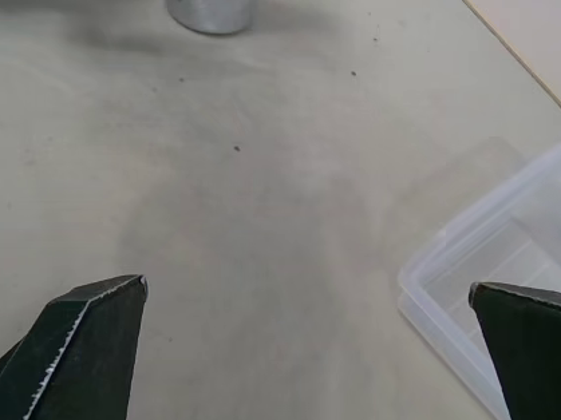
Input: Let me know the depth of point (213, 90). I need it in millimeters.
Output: ~277 mm
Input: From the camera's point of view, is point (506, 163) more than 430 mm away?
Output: no
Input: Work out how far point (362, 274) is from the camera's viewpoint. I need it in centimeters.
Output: ~23 cm
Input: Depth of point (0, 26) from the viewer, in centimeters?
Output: ~27 cm
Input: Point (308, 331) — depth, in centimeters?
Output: ~21 cm
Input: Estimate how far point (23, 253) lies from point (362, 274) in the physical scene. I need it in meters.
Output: ~0.14 m
